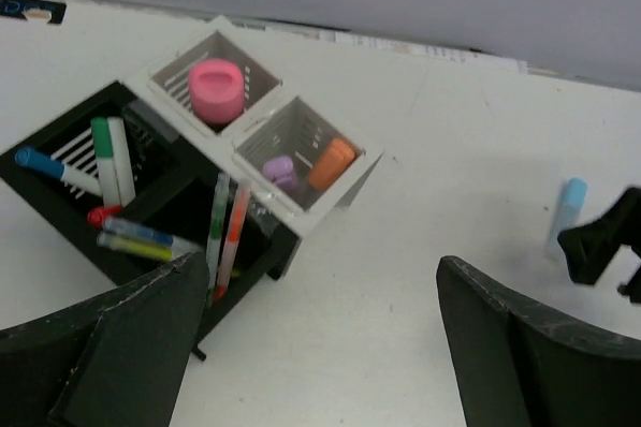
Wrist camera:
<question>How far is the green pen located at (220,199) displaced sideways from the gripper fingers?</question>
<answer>Close to 7.6 cm to the left.</answer>
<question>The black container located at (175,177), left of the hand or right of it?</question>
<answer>Left!</answer>
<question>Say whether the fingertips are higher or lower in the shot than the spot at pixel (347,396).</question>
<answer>The fingertips are higher in the shot.</answer>
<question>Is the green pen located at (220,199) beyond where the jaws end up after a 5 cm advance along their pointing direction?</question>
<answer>yep</answer>
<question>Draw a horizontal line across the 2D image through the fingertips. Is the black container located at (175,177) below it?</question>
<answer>Nope.</answer>
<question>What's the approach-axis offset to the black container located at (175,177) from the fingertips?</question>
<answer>Approx. 13.1 cm.</answer>
